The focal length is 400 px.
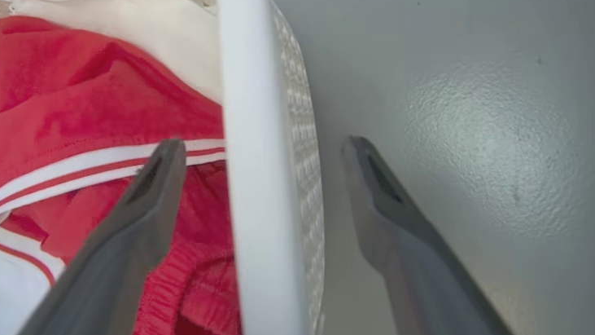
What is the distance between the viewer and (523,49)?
0.727 feet

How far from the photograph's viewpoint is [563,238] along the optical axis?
0.751ft

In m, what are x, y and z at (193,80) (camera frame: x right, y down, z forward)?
(-0.049, -0.041, 0.183)

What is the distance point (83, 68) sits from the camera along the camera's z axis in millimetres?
178

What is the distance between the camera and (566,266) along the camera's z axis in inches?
9.06

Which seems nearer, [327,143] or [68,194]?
[68,194]

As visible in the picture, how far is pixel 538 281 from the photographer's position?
23.5cm

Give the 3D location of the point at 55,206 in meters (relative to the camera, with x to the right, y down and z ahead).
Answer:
(-0.114, 0.019, 0.180)

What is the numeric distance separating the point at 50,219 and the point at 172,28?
109mm

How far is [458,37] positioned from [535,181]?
0.286 ft

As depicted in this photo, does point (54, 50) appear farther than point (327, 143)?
No

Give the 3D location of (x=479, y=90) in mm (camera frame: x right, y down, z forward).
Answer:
(101, -43, 231)

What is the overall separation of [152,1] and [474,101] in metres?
0.181

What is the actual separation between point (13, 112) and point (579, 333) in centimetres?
30.7

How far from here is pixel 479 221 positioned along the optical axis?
0.239m

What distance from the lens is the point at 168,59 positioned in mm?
183

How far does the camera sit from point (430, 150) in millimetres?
242

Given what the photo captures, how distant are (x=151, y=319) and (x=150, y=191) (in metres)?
0.110

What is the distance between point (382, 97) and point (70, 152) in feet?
0.570

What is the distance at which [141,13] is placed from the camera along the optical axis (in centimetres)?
18.0
